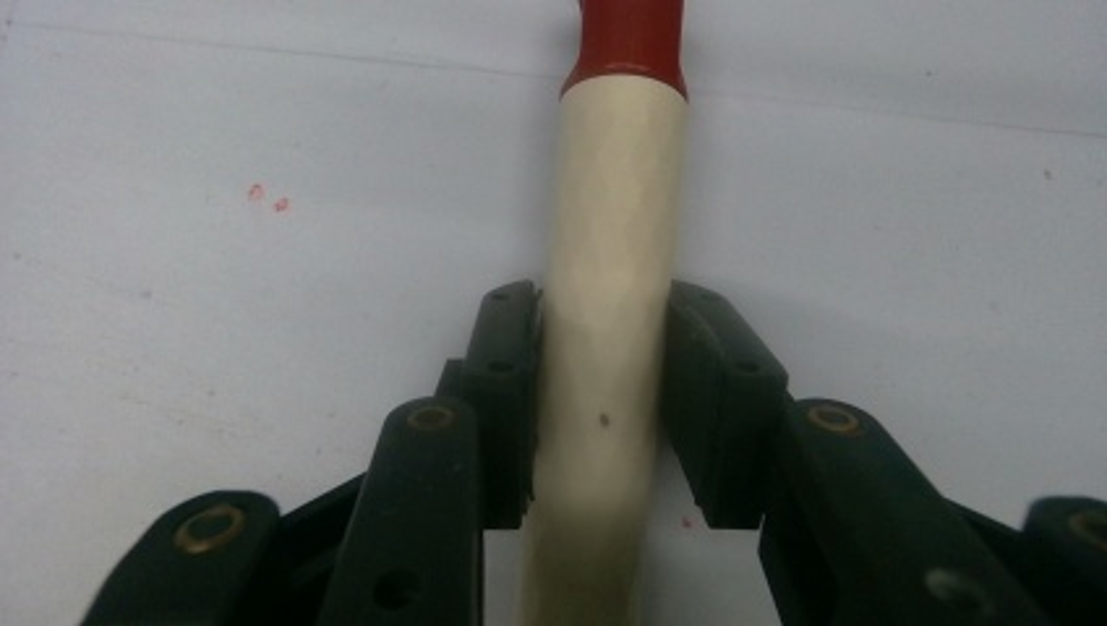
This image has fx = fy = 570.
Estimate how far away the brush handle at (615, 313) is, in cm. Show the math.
True size ~ 1.9 cm
Edge pixels: (541, 307), (663, 318)
Apparent size = sqrt((663 - 541)**2 + (318 - 307)**2) = 122 px
Distance from the camera = focal length * true size / apparent size = 570 * 1.9 / 122 = 8.9 cm
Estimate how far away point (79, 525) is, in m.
0.107
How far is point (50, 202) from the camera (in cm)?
11.6
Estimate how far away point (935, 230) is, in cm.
11.5
